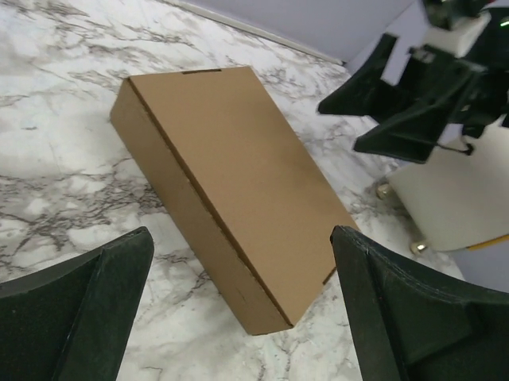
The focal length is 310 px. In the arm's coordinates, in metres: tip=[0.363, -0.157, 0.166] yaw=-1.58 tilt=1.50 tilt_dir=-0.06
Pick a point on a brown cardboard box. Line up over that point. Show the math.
Brown cardboard box: at (235, 178)
Where the gripper would land: (135, 306)
Offset right in the image ~ 0.050 m
Offset up in the image ~ 0.111 m
Image right, in the arm's axes = (cos(yaw), sin(yaw)) = (cos(-1.58), sin(-1.58)) = (-0.009, -1.000)
Image up, in the arm's axes = (-sin(yaw), cos(yaw)) = (1.000, -0.009)
Move = offset right * image right + offset up * image up = 0.050 * (-0.009, -1.000) + 0.111 * (1.000, -0.009) = (0.111, -0.051) m
Target = tip + move = (0.363, -0.157) + (0.111, -0.051) = (0.474, -0.208) m
Length of the move = sqrt(0.111**2 + (-0.051)**2) = 0.122 m
Already lined up (within 0.02 m)? 0.122 >= 0.02, so no
